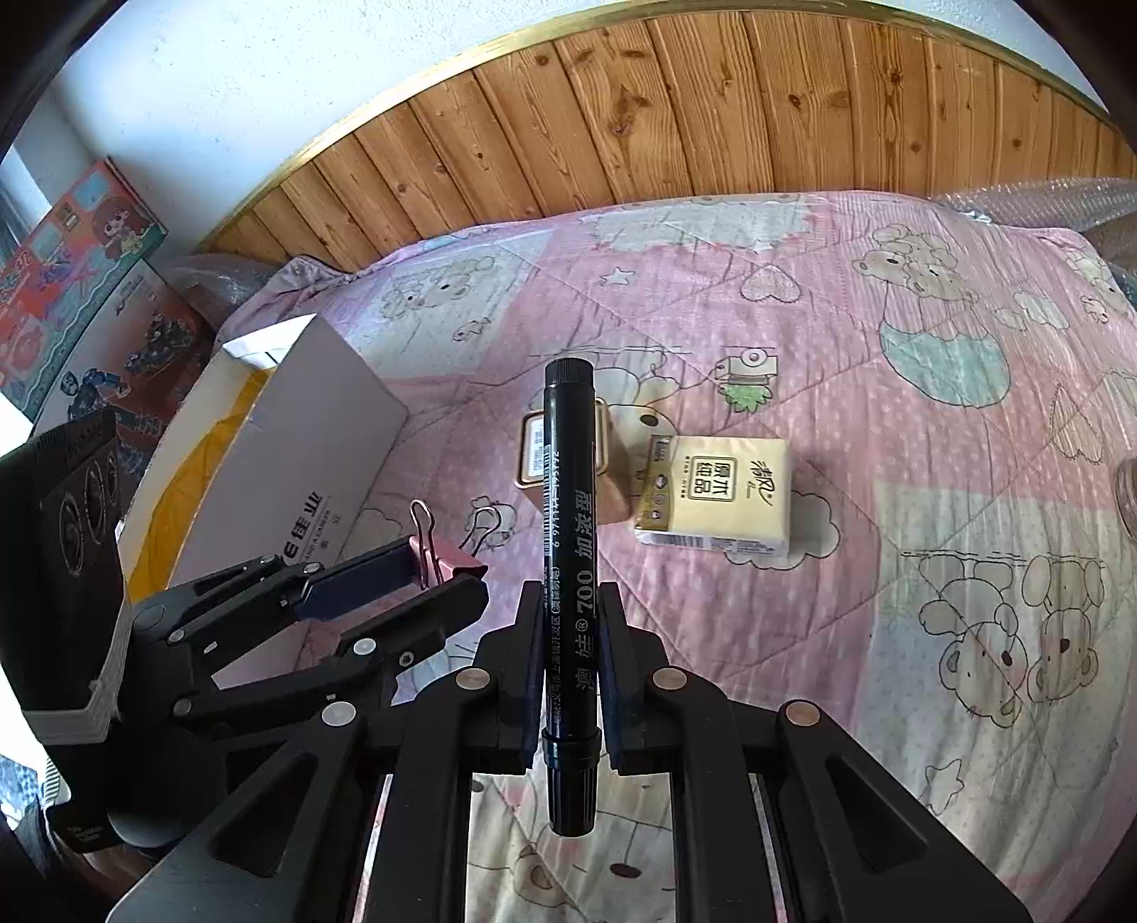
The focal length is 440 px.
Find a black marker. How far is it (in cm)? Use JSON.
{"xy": [569, 567], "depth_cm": 10.6}
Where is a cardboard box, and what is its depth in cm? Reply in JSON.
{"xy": [320, 454], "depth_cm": 26.9}
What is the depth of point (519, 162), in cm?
39.9
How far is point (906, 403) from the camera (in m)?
0.203
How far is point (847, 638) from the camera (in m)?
0.162
